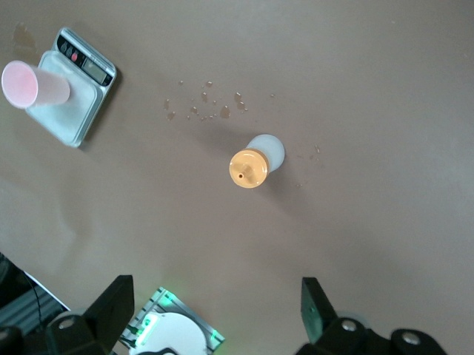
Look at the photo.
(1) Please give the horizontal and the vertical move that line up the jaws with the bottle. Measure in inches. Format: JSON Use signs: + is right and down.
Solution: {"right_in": 1.7, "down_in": -2.5}
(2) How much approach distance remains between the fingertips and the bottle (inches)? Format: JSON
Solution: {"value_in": 8.9}
